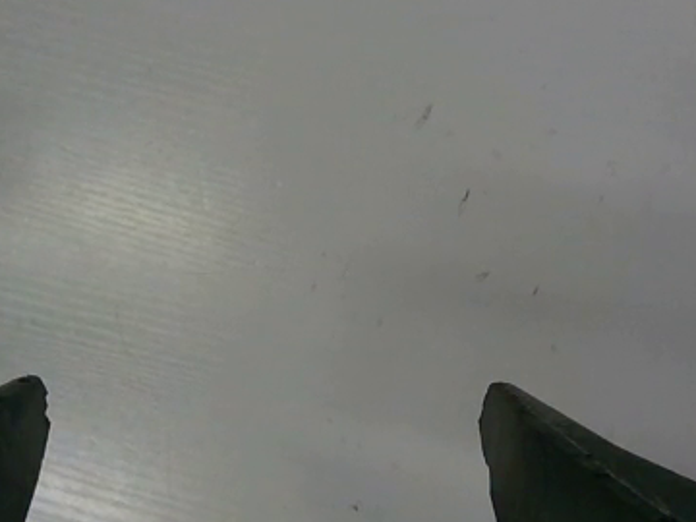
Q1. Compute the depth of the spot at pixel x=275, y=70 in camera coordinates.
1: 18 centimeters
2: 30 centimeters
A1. 2

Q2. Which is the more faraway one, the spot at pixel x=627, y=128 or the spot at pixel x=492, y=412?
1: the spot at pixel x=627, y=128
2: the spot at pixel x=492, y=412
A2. 1

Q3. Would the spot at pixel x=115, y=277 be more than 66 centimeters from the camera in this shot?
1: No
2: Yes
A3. 1

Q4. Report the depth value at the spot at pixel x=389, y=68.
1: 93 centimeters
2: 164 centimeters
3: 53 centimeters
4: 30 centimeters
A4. 4

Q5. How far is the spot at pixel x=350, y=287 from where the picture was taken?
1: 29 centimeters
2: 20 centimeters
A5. 1

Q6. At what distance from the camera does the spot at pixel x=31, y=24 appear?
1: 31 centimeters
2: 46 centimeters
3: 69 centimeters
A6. 1

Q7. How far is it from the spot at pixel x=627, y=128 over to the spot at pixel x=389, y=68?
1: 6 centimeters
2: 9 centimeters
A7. 2

